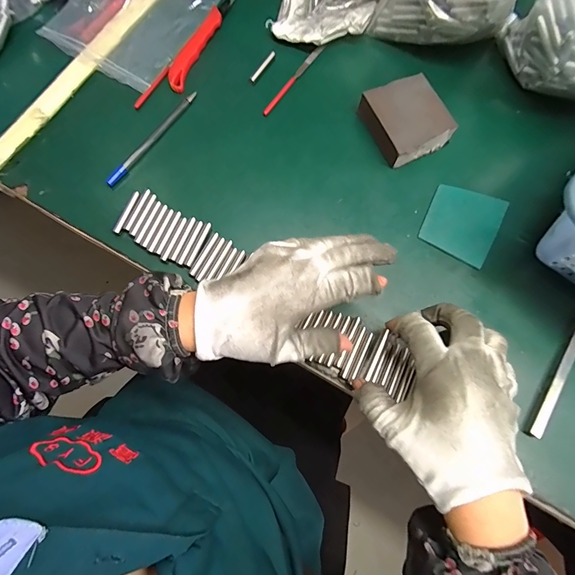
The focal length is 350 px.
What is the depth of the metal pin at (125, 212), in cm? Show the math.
Opposite edges: (137, 191), (115, 233)
Physical span across the line of sight ≈ 4.6 cm
Span in the image = √((137 − 115)² + (233 − 191)²) = 47 px
Distance from the camera = focal length × physical span ÷ span in the image = 350 × 4.6 ÷ 47 = 34.3 cm
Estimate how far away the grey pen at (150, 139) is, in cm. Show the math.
Opposite edges: (196, 93), (108, 185)
Physical span across the line of sight ≈ 13.5 cm
Span in the image = √((196 − 108)² + (185 − 93)²) = 127 px
Distance from the camera = focal length × physical span ÷ span in the image = 350 × 13.5 ÷ 127 = 37.2 cm
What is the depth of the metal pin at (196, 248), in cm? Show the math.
Opposite edges: (210, 223), (186, 266)
Physical span across the line of sight ≈ 4.7 cm
Span in the image = √((210 − 186)² + (266 − 223)²) = 49 px
Distance from the camera = focal length × physical span ÷ span in the image = 350 × 4.7 ÷ 49 = 33.6 cm
